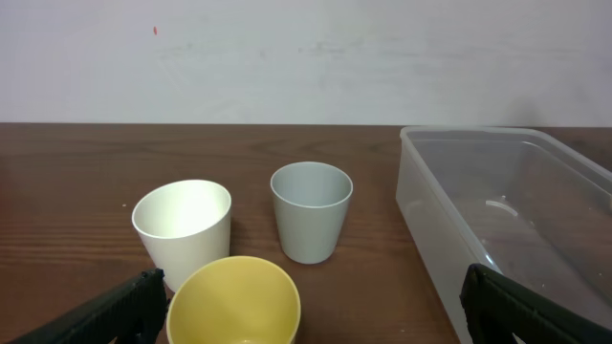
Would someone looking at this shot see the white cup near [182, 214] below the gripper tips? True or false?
False
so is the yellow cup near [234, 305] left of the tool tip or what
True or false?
True
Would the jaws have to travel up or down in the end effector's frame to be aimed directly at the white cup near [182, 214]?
Down
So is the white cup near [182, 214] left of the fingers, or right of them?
left
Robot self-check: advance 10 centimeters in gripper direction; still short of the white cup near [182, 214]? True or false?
True
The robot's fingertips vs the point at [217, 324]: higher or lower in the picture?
Higher
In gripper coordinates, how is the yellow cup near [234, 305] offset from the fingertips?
Left 5.3 centimeters, down 11.5 centimeters and forward 9.0 centimeters
